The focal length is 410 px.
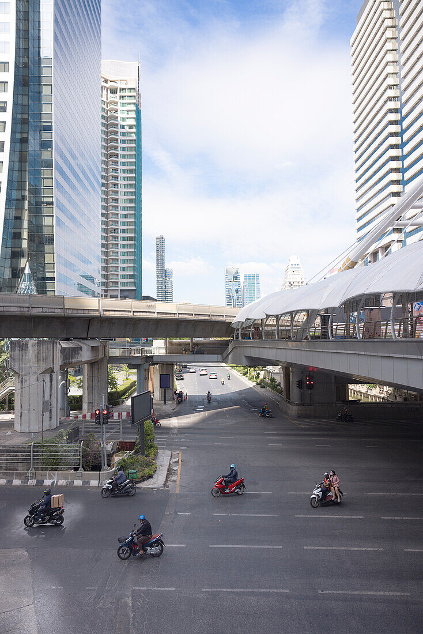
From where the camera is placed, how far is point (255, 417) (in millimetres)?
38750

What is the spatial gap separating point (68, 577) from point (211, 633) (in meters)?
4.63

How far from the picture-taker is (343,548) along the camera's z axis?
12977 millimetres

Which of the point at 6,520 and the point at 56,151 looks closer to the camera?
the point at 6,520

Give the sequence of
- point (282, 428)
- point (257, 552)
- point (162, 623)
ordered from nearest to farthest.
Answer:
point (162, 623), point (257, 552), point (282, 428)

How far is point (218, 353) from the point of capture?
53.5 m

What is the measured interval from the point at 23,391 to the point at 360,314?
23611mm

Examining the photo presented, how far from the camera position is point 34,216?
74438 mm

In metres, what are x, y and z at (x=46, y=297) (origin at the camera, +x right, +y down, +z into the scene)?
(-13.55, -1.64, 33.47)

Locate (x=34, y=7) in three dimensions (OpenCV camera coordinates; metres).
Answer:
(-32.87, -57.54, 75.62)

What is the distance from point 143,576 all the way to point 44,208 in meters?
75.0

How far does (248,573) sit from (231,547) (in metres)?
1.63

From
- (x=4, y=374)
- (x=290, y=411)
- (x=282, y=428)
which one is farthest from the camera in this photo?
(x=4, y=374)

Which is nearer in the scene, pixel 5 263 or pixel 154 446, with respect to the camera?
pixel 154 446

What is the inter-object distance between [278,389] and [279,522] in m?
38.7

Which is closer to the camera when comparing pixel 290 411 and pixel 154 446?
pixel 154 446

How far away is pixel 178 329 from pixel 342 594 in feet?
111

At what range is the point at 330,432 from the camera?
1233 inches

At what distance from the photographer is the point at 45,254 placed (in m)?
75.4

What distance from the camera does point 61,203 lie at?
79.7 m

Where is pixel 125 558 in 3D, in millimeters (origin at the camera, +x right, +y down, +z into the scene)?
(-2638, 7451, 12523)

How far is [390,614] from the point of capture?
979 centimetres

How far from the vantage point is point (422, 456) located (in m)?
23.7
